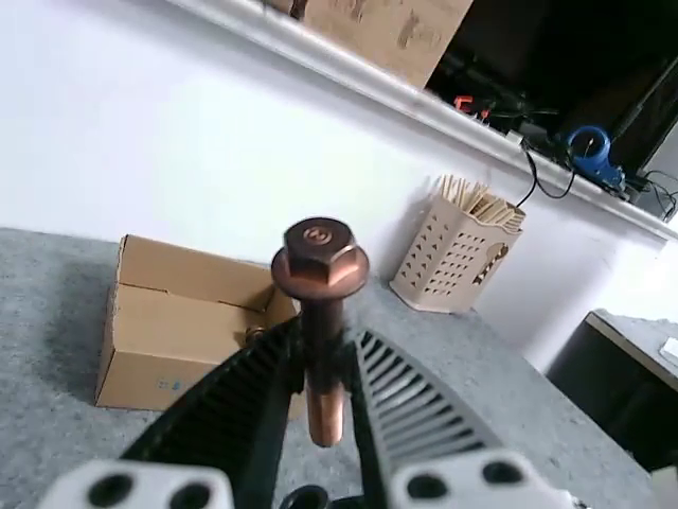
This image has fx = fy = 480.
[INFO] point (645, 424) / the copper bolt near (319, 317) distance: 106.2cm
[INFO] point (556, 291) camera distance: 85.5cm
[INFO] extra camera distance point (642, 156) compared to the copper bolt near (319, 317): 74.3cm
[INFO] depth reading for point (310, 321): 11.3cm
[INFO] more remote of point (141, 401) and point (23, 154): Point (23, 154)
